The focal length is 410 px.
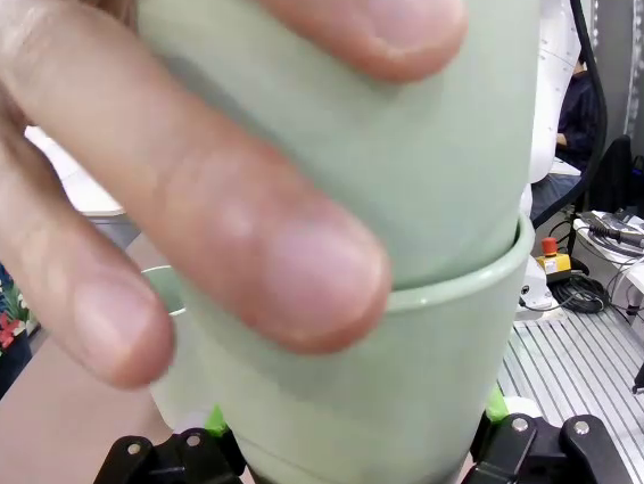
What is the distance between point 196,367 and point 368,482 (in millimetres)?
304

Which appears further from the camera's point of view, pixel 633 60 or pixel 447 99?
pixel 633 60

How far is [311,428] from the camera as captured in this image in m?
0.076

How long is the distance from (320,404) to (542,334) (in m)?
0.836

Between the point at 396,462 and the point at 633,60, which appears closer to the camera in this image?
the point at 396,462

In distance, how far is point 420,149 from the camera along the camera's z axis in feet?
0.182

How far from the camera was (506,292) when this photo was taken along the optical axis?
68 mm

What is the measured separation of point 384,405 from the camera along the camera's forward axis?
7.1 cm

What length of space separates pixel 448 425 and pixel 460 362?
0.020 metres

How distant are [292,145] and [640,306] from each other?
101.4 cm

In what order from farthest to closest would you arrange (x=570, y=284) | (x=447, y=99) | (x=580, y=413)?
1. (x=570, y=284)
2. (x=580, y=413)
3. (x=447, y=99)

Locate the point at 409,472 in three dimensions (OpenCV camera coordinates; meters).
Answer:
(0.020, 0.053, 0.084)

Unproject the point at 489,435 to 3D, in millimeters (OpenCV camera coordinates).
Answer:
(45, 52, 97)

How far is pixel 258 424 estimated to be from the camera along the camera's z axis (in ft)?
0.265

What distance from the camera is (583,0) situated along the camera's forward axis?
2.734 metres

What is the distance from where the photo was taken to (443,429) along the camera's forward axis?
80 millimetres

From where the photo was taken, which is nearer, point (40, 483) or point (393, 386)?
point (393, 386)

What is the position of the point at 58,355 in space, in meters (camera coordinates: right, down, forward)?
(-0.365, 0.158, 0.478)

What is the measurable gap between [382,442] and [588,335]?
2.887 feet

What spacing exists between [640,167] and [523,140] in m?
3.534

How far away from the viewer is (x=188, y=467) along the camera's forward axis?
0.280 ft

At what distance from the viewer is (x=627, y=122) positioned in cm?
262.5

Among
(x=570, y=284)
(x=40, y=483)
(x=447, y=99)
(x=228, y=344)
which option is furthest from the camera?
(x=570, y=284)
